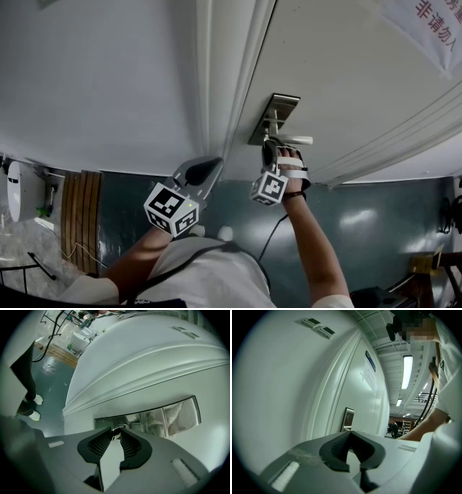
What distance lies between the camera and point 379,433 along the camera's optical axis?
3.472ft

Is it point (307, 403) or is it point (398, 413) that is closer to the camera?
point (307, 403)

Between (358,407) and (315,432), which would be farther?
(358,407)

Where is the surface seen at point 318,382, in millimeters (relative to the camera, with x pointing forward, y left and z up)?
(170, 103, 71)

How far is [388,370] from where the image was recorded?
1.16 m

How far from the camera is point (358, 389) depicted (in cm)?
36.6

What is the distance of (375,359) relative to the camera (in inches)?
26.33

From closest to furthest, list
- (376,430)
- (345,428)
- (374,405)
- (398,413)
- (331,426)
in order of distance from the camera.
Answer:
(331,426) → (345,428) → (374,405) → (376,430) → (398,413)

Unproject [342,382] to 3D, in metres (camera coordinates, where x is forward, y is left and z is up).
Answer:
(0.259, 0.027, 0.099)

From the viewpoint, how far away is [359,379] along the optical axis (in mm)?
369

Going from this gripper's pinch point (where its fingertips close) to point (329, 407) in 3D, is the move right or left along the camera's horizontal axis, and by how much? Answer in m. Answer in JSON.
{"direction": "left", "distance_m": 0.083}

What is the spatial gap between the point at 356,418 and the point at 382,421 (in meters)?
1.22

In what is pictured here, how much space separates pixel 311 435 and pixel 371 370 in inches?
28.82

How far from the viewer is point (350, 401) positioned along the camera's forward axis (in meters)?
0.31

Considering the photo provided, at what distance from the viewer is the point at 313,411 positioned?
0.492 feet

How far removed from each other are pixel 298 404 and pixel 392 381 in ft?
7.18

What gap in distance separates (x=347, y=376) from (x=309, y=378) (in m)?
0.19

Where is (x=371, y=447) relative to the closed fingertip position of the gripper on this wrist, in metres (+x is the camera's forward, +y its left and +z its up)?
(-0.061, -0.019, 0.002)

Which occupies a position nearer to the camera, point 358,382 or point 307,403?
point 307,403

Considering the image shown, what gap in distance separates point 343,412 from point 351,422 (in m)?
0.09

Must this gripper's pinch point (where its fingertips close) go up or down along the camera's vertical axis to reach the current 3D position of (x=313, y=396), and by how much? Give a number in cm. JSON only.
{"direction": "up", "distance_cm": 7.4}

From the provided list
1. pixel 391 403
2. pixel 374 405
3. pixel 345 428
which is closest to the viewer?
pixel 345 428

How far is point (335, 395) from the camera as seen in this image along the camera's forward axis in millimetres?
230

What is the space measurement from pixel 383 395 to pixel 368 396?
693mm

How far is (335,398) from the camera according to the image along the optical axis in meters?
0.24

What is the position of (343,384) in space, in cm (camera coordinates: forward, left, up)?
(26.7, 2.2, 9.4)

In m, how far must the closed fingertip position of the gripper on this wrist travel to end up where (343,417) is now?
0.17
